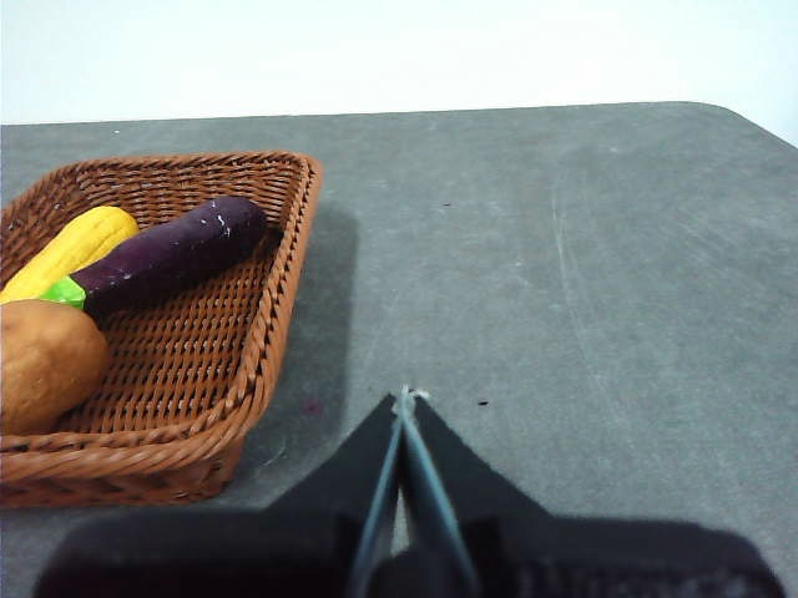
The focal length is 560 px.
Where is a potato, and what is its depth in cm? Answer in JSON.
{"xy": [44, 363], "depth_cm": 23.7}
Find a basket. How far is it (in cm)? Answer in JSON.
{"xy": [268, 341], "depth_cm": 24.0}
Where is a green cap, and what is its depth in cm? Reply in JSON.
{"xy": [65, 293], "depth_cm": 28.0}
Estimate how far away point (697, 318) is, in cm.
35.0
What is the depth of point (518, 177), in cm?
53.9
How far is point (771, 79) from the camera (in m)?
0.719
